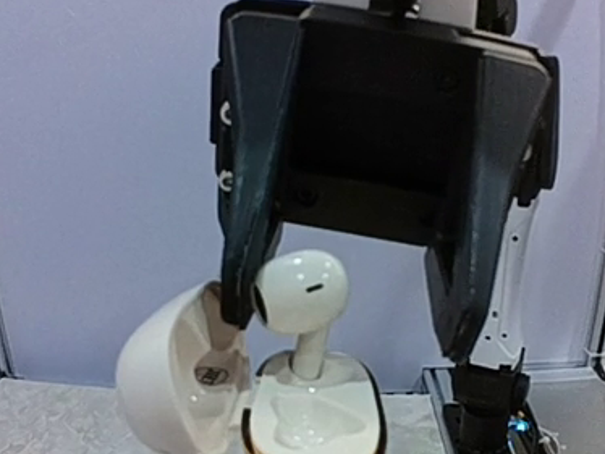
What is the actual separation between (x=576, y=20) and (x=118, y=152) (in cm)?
70.5

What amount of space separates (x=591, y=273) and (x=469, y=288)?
2.678ft

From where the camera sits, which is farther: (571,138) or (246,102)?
(571,138)

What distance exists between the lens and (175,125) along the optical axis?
771mm

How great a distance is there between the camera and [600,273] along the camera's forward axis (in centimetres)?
78.4

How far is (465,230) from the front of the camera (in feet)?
0.350

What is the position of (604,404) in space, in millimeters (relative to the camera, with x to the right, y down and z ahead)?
(447, 260, 702)

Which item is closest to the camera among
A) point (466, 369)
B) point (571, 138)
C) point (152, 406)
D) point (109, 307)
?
point (152, 406)

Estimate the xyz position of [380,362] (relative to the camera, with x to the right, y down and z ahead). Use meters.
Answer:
(0.124, 0.214, 0.845)

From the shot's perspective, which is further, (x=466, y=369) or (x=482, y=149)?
(x=466, y=369)

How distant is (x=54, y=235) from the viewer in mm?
820

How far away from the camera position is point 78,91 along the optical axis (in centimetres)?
76.4

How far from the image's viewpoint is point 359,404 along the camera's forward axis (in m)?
0.084

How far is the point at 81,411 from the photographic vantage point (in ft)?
2.412

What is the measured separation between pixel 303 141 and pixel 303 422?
102 millimetres

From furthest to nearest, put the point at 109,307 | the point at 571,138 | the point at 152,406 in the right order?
the point at 109,307 > the point at 571,138 > the point at 152,406

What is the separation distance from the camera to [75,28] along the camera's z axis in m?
0.742

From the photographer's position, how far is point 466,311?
0.097 metres

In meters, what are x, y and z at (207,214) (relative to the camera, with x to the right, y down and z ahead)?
(-0.138, -0.019, 0.800)

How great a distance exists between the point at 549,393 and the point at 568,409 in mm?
50

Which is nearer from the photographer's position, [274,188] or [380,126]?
[274,188]

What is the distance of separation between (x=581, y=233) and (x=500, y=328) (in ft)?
1.099

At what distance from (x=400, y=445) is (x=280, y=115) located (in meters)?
0.632
